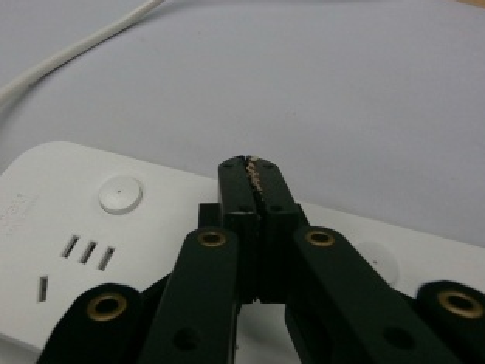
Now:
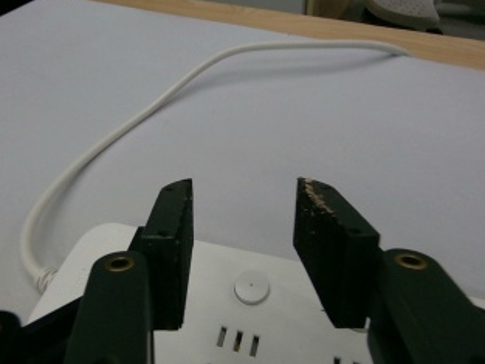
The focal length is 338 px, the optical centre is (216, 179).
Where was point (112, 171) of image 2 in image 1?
[71, 88]
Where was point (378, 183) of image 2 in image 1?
[387, 126]
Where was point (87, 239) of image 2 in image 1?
[26, 157]
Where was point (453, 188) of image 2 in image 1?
[470, 137]
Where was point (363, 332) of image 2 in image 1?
hidden
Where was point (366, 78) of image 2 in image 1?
[378, 12]
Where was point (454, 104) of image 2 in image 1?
[475, 49]
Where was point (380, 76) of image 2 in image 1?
[394, 12]
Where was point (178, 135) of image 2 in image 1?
[156, 55]
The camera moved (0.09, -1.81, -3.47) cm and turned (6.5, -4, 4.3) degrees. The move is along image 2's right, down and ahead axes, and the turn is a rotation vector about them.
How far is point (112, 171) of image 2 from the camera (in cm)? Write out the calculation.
In image 1: (71, 88)
Lens distortion: small
With the camera's turn undone = (71, 88) rotated by (-6.5, 4, -4.3) degrees = (96, 140)
Parallax in y = 140 − 171 = -31 px
Pixels from centre = 140 − 179 = -39 px
Depth = (focal length × move down − pixels from centre × move ahead) / parallax = (338 × (-1.81) − (-39) × (-3.47)) / (-31) = (-611.78 − 135.33) / (-31) = -747.11 / (-31) = 24.1 cm
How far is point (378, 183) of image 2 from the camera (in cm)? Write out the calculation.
In image 1: (387, 126)
Lens distortion: small
With the camera's turn undone = (387, 126) rotated by (-6.5, 4, -4.3) degrees = (412, 150)
Parallax in x = 412 − 378 = 34 px
Pixels from centre = 412 − 216 = 196 px
Depth = (focal length × move right − pixels from centre × move ahead) / parallax = (338 × 0.09 − 196 × (-3.47)) / 34 = (30.42 − (-680.12)) / 34 = 710.54 / 34 = 20.9 cm
